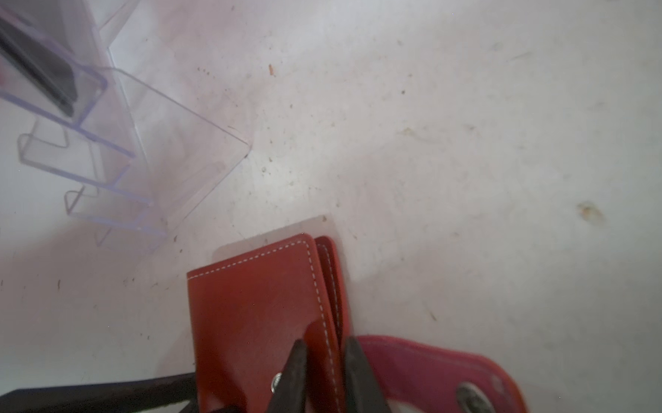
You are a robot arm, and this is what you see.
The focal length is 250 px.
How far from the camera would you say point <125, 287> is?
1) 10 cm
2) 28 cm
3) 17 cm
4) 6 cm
3
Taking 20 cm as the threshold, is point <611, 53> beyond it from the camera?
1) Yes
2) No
2
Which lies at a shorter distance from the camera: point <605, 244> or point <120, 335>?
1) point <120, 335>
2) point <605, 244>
2
